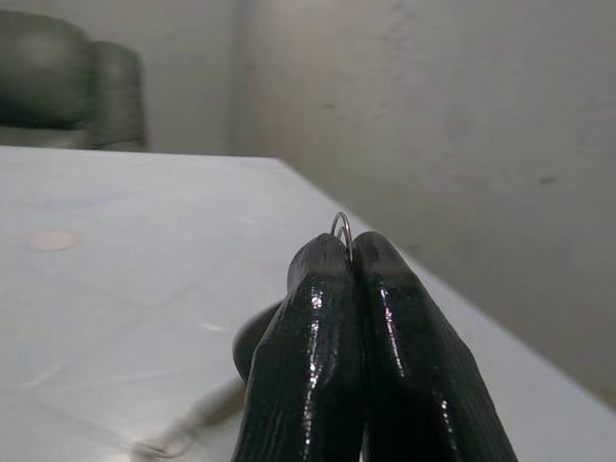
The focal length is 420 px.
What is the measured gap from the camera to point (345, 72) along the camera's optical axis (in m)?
0.972

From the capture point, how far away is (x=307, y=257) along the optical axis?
87 mm

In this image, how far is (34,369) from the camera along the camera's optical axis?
250 millimetres

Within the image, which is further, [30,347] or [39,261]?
[39,261]

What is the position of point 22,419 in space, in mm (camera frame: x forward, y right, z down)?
(218, -148, 98)

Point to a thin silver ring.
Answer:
(341, 226)

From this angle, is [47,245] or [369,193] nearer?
[47,245]

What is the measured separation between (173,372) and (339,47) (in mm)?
912

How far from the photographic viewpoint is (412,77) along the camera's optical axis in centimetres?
81.5

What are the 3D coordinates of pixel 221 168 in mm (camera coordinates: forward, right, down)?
(847, -175, -128)

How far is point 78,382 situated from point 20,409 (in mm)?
30

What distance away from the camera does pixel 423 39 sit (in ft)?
2.614

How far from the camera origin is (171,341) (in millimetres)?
294

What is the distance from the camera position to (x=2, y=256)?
365mm

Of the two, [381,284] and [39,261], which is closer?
[381,284]

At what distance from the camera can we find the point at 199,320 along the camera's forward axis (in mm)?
323

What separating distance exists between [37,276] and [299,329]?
360mm

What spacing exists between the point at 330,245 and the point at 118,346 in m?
0.242
